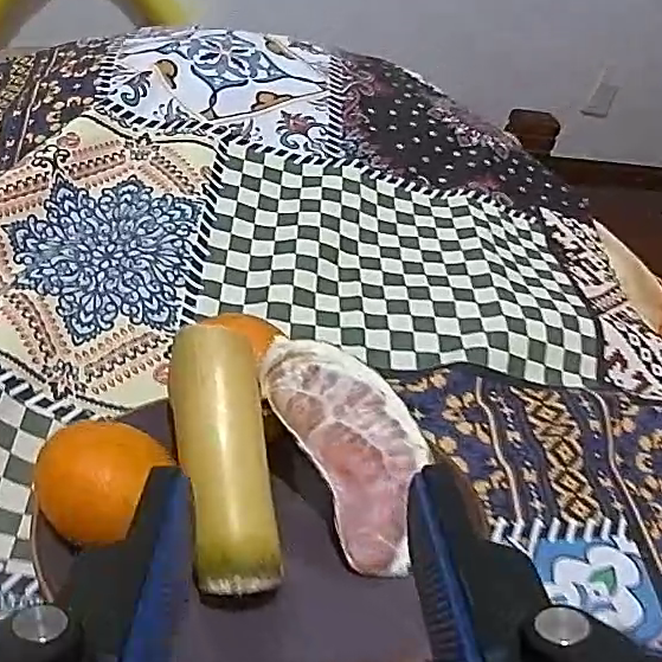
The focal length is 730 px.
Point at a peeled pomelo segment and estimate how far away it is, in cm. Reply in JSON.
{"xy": [347, 418], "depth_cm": 31.7}
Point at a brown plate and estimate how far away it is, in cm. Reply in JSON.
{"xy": [334, 632], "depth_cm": 26.4}
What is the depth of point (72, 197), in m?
0.464
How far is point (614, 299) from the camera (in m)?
0.532
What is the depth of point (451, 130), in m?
0.628
